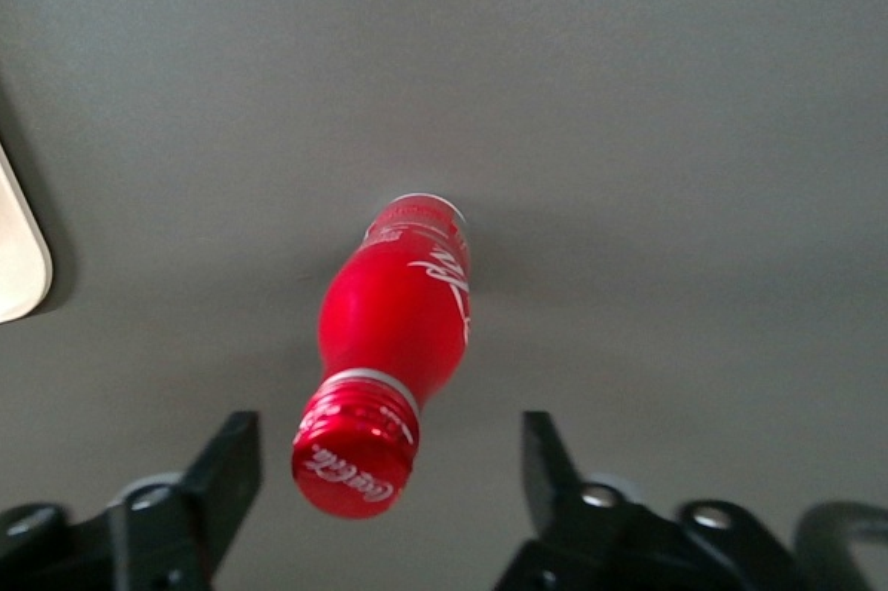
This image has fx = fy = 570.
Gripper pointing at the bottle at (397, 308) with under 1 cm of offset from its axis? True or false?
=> false
